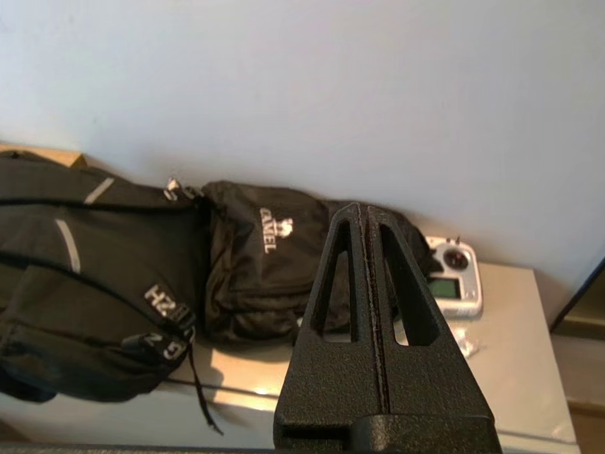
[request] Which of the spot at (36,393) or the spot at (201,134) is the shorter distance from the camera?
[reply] The spot at (36,393).
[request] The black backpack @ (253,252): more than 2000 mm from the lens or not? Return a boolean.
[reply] False
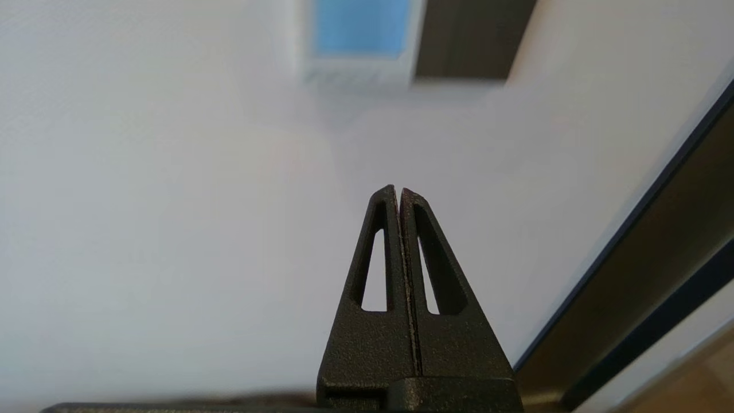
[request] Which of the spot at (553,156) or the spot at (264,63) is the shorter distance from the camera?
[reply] The spot at (264,63).
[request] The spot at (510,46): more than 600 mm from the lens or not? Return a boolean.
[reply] False
